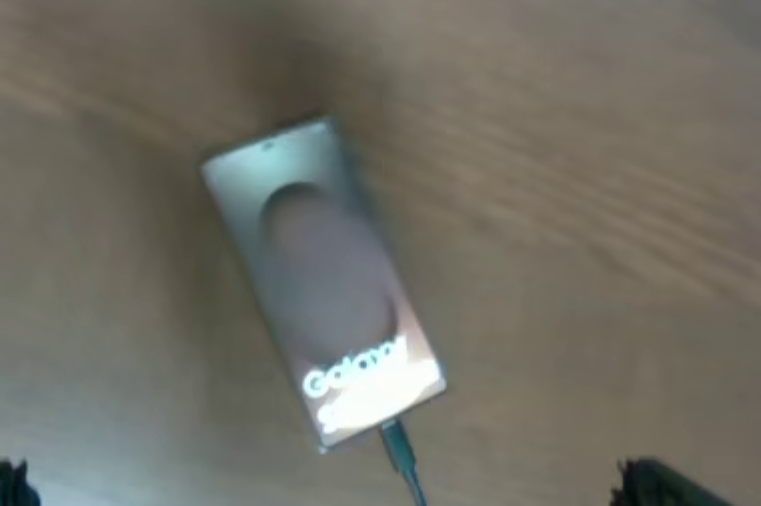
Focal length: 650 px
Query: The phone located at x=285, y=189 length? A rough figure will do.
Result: 0.16 meters
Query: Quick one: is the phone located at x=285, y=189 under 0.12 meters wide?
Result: yes
